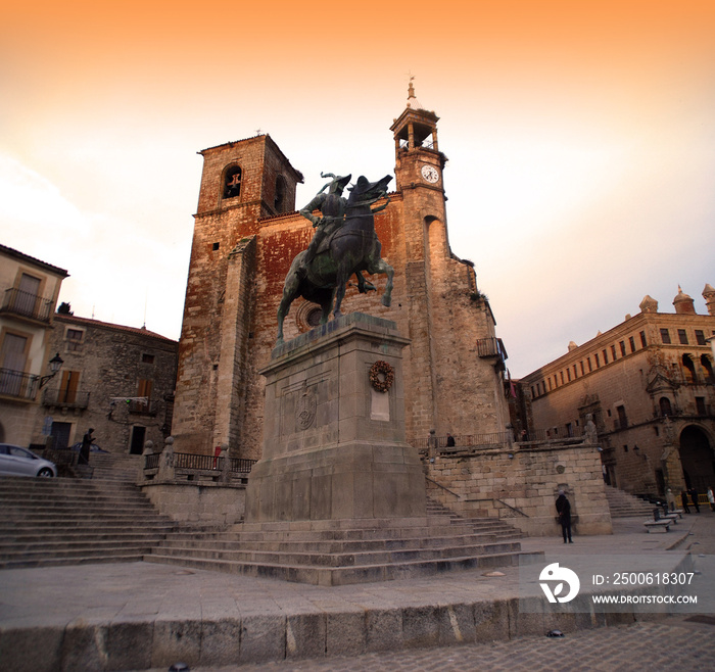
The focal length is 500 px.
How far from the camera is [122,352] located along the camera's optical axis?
102 feet

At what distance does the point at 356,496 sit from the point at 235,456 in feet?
57.1

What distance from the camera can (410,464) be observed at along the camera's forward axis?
26.7ft

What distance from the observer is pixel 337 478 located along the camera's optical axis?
775cm

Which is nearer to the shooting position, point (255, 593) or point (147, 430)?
point (255, 593)

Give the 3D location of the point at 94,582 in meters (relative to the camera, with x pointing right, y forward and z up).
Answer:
(-2.94, 5.62, -2.76)

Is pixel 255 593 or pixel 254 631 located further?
pixel 255 593

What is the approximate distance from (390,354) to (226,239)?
884 inches

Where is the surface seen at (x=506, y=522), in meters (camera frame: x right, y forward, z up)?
(4.63, 15.67, -5.81)

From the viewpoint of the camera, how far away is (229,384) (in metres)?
24.2

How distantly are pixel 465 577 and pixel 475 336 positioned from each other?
1927 cm

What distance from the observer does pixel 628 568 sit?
5191 mm

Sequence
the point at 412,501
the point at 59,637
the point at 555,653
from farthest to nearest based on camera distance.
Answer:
the point at 412,501
the point at 555,653
the point at 59,637

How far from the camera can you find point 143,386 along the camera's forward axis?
31.0 metres

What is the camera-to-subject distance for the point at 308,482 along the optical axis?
27.2ft

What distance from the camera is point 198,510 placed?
595 inches

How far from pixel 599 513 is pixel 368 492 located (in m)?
12.3

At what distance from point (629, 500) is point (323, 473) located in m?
20.2

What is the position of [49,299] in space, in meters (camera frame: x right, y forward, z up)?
(-13.47, 22.02, 1.59)

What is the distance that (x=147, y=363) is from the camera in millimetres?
31844

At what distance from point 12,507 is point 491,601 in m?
11.6

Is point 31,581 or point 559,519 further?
point 559,519

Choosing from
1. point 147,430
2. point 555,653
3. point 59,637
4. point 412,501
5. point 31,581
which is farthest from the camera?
point 147,430
